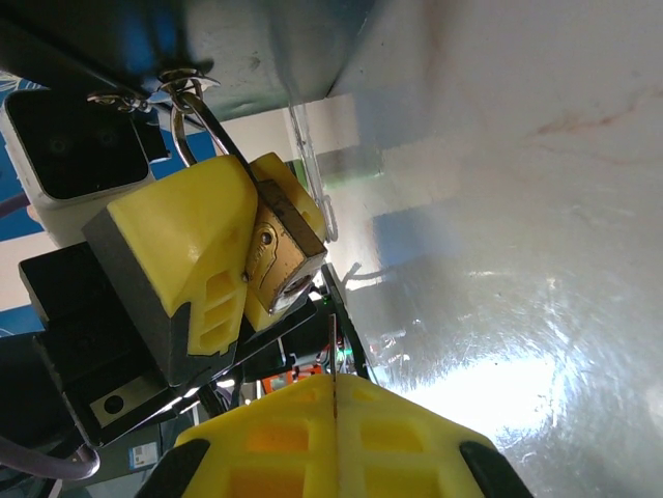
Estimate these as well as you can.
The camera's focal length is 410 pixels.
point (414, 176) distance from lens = 4.6in.
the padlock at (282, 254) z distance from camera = 4.1in.
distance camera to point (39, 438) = 7.4in.
